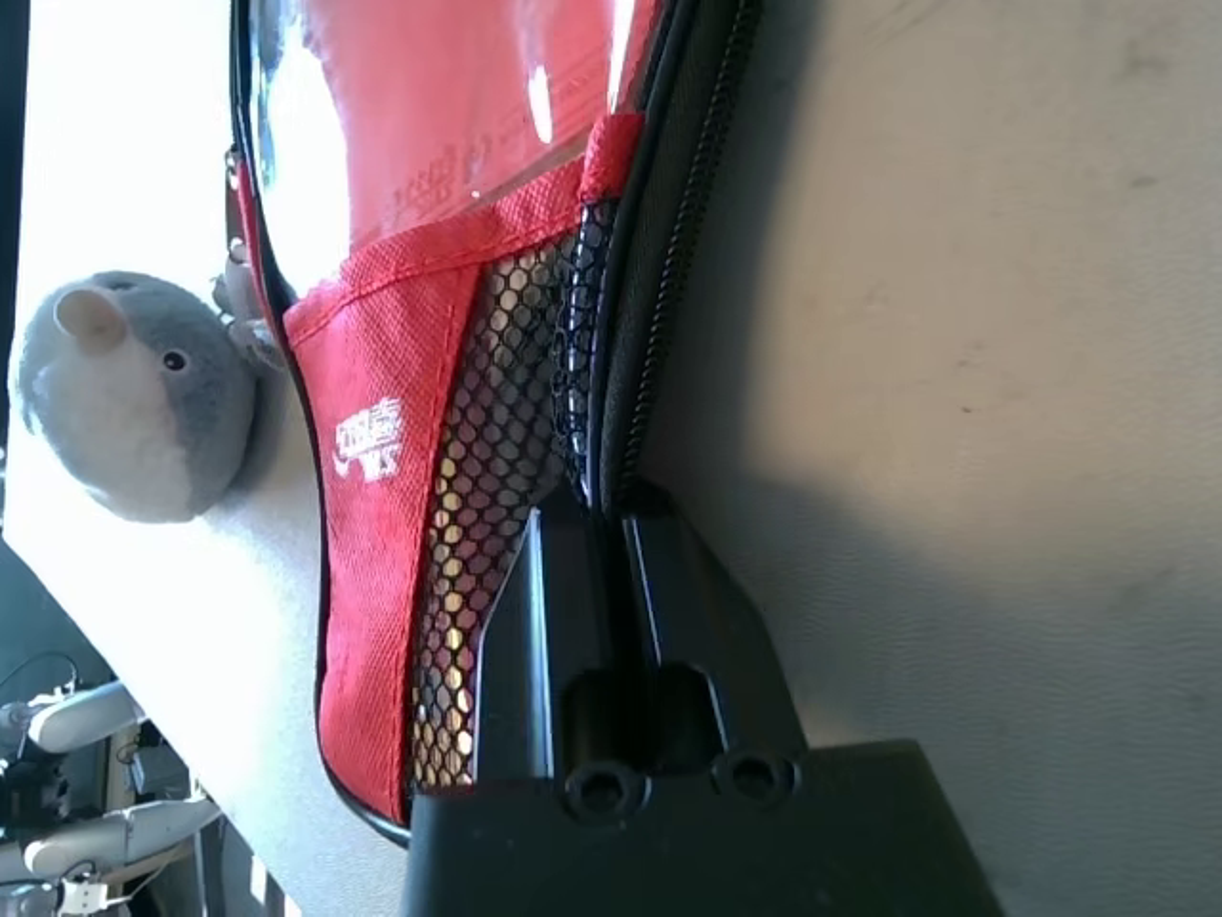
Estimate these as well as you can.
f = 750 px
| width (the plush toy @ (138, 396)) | 8.6 cm |
